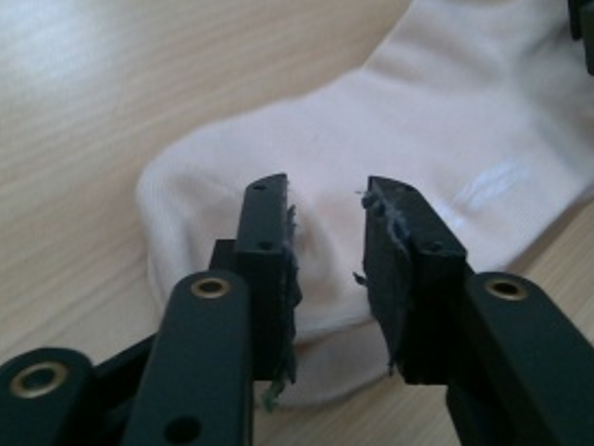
[request] Which is nearer to the camera, would you say: the spot at pixel (131, 340) or the spot at pixel (212, 92)?
[reply] Out of the spot at pixel (131, 340) and the spot at pixel (212, 92), closest to the camera is the spot at pixel (131, 340).
[request] Who is nearer to the camera, the spot at pixel (349, 375) or the spot at pixel (142, 127)?
[reply] Depth-wise, of the spot at pixel (349, 375) and the spot at pixel (142, 127), the nearer is the spot at pixel (349, 375).
[request] How far is the spot at pixel (131, 340) to the sock near (427, 166)? Roughly is fine.
[reply] From the spot at pixel (131, 340) to the sock near (427, 166) it is 10 cm.
[request] How far away does the sock near (427, 166) sit from the point where this was shot? Roughly is fine.
[reply] The sock near (427, 166) is at a depth of 15 cm.
